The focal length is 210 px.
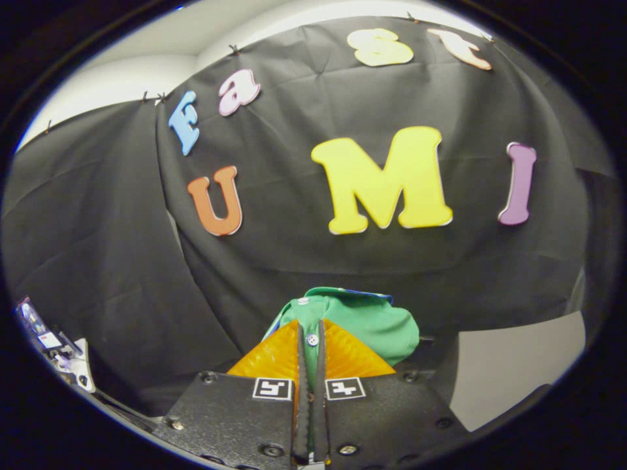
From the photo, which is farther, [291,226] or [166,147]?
[166,147]

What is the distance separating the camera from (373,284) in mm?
677

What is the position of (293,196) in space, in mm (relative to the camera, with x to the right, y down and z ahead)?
(-64, -142, 669)

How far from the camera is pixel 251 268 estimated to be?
85.7cm

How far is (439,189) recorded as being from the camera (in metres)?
0.49

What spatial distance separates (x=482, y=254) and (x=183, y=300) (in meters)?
1.32

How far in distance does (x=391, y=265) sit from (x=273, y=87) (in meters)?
0.79

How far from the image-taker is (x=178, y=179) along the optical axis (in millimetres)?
872

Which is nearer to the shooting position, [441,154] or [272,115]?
[441,154]

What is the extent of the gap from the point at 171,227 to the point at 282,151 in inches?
29.64

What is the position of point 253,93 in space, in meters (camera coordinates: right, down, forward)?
(-0.216, -0.581, 0.559)

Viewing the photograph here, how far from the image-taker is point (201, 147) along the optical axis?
766mm

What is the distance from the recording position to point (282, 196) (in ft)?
2.25

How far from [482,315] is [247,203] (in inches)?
40.98

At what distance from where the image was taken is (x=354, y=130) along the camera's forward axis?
510 mm

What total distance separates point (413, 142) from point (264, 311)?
981mm

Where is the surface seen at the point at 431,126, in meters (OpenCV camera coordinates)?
(0.314, -0.335, 0.421)

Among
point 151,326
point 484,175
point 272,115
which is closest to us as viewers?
point 484,175

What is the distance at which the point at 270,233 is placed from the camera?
2.478 ft

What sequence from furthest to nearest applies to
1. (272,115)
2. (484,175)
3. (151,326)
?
(151,326) > (272,115) > (484,175)

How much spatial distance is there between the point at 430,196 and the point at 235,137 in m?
0.71

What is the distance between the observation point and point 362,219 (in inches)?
23.89

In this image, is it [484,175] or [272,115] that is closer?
[484,175]
